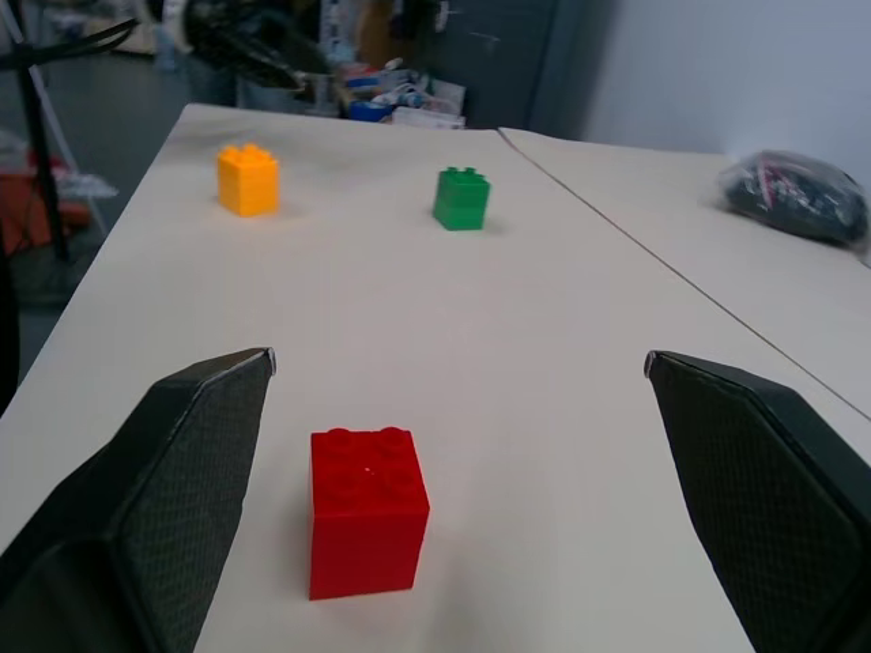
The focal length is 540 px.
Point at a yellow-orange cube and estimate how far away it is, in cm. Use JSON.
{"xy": [247, 169], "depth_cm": 35.5}
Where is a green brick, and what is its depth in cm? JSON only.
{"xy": [464, 189], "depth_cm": 39.4}
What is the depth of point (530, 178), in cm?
56.1
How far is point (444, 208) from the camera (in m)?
0.406
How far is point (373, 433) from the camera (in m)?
0.162
